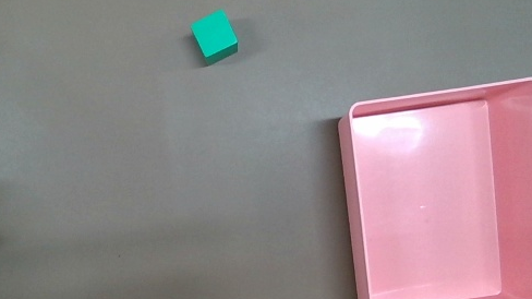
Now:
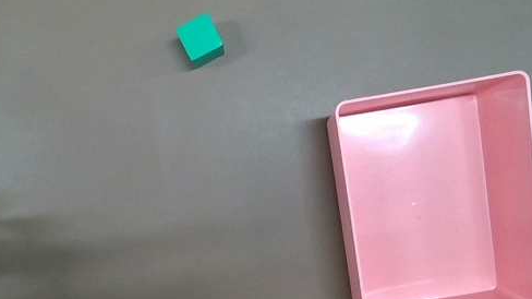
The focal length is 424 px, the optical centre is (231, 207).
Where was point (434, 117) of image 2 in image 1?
[445, 121]
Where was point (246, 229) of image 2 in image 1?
[255, 228]
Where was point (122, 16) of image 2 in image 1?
[136, 11]
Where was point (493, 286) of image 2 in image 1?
[498, 291]
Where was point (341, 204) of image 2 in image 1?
[350, 205]
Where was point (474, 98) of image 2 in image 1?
[485, 104]
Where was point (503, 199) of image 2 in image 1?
[511, 204]
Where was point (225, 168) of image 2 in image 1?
[235, 166]
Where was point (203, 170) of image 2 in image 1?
[213, 167]
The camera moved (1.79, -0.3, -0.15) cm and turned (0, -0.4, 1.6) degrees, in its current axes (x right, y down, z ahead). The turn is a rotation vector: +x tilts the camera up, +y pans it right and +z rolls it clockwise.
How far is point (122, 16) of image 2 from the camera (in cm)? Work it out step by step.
In image 1: (136, 11)
Lens distortion: small
Without the rotation = (136, 11) rotated by (0, 0.4, -1.6) degrees = (134, 14)
Disparity in x = 134 - 122 = 12 px
Pixels from centre = 134 - 231 = -97 px
Depth = (focal length * move right - pixels from centre * move ahead) / disparity = (424 * 1.79 - (-97) * (-0.15)) / 12 = (758.96 - 14.55) / 12 = 744.41 / 12 = 62.0 cm
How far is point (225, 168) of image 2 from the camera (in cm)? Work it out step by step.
In image 1: (235, 166)
Lens distortion: small
Without the rotation = (235, 166) rotated by (0, 0.4, -1.6) degrees = (237, 166)
Disparity in x = 237 - 225 = 12 px
Pixels from centre = 237 - 231 = 6 px
Depth = (focal length * move right - pixels from centre * move ahead) / disparity = (424 * 1.79 - 6 * (-0.15)) / 12 = (758.96 - (-0.9)) / 12 = 759.86 / 12 = 63.3 cm
